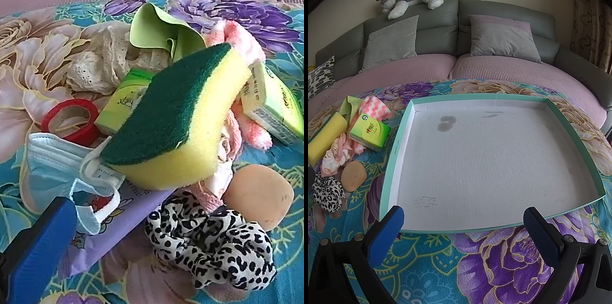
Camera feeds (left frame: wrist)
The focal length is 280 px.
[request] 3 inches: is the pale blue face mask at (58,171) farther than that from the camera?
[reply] Yep
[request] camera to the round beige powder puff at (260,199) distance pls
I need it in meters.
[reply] Maybe 0.176 meters.
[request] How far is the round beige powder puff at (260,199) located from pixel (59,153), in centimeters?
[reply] Straight line: 13.9 centimeters.
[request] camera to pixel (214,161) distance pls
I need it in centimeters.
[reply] It's 13.5 centimeters away.
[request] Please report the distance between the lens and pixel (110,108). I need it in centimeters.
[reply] Close to 23.3 centimeters.
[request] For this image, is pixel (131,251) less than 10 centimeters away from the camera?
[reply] Nope
